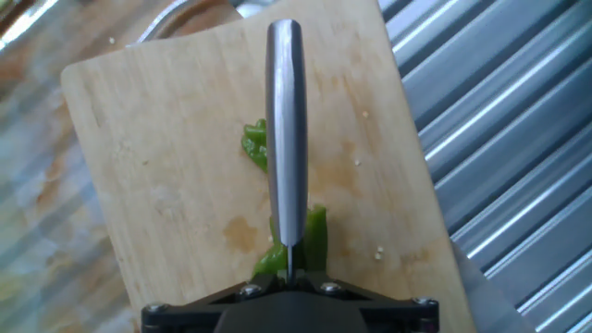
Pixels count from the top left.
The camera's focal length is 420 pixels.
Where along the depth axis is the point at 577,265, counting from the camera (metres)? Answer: Maybe 0.325 meters.
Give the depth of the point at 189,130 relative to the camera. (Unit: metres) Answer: About 0.303 meters.
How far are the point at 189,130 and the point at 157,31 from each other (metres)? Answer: Roughly 0.079 meters in a straight line.
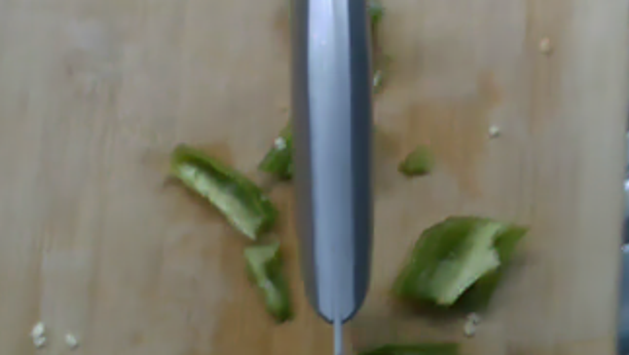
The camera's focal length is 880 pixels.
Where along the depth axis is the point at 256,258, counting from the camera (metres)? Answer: Maybe 0.301 meters.
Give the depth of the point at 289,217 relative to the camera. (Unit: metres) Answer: About 0.303 meters.
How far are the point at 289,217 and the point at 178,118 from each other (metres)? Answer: Roughly 0.051 meters in a straight line.
